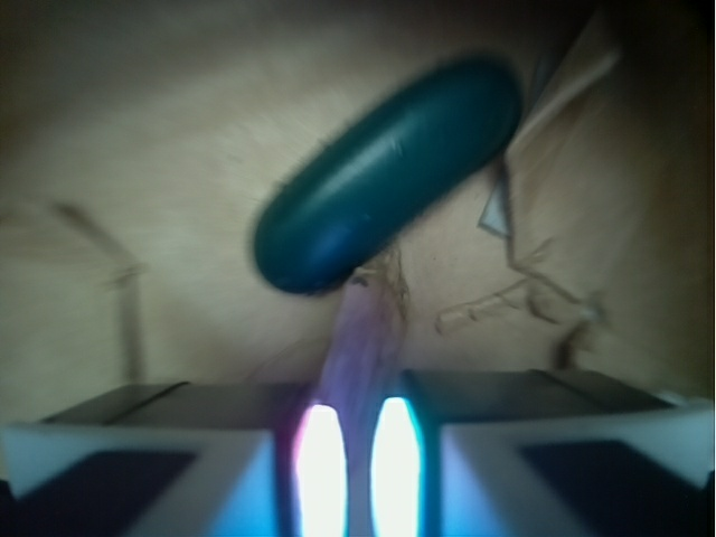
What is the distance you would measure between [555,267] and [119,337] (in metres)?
0.113

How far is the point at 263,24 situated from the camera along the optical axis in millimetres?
85

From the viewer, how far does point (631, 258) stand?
3.55 inches

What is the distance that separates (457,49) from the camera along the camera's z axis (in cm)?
8.6

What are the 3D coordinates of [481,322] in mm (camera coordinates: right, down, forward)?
(36, 12, 94)

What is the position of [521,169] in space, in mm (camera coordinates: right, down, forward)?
(42, -24, 84)

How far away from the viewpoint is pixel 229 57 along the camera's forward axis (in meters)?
0.088

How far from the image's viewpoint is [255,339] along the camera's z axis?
9.5cm

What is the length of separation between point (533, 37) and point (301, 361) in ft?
0.319

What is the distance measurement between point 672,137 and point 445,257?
0.065 meters

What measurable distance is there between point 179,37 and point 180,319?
69mm

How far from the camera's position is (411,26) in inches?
3.37

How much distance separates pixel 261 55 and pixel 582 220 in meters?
0.089

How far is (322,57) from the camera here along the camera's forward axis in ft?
0.291

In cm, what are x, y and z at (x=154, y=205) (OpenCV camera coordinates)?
(-4.7, -1.7, 9.3)

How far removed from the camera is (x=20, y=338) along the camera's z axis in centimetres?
9.3

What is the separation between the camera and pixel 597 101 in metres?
0.084

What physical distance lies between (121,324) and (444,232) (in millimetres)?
86
